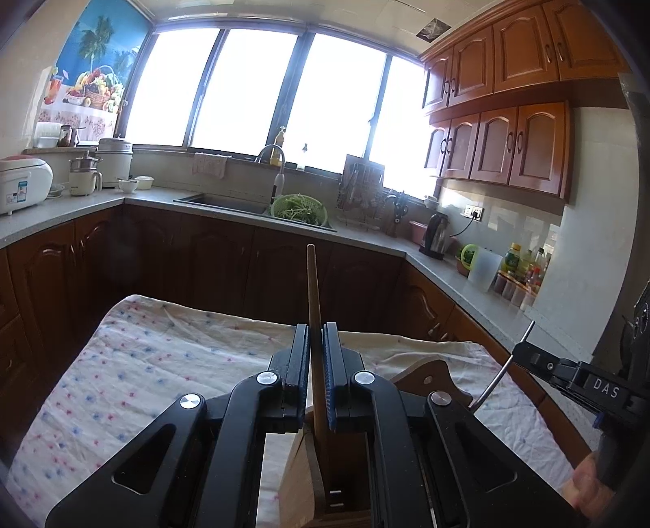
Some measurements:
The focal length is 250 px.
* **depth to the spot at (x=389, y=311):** 1.20m
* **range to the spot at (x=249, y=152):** 1.63m
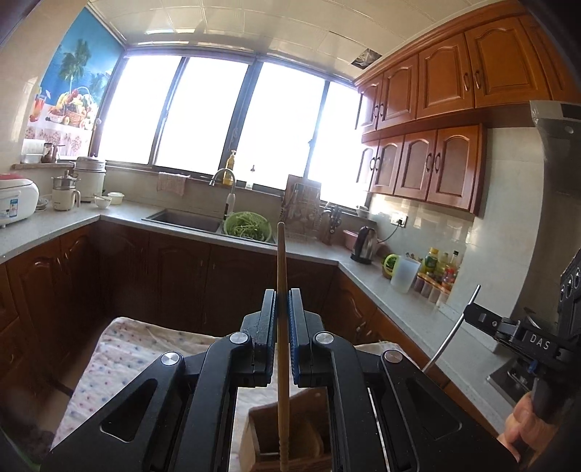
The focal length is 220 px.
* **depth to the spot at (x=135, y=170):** 1.45m
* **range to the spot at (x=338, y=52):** 1.24m
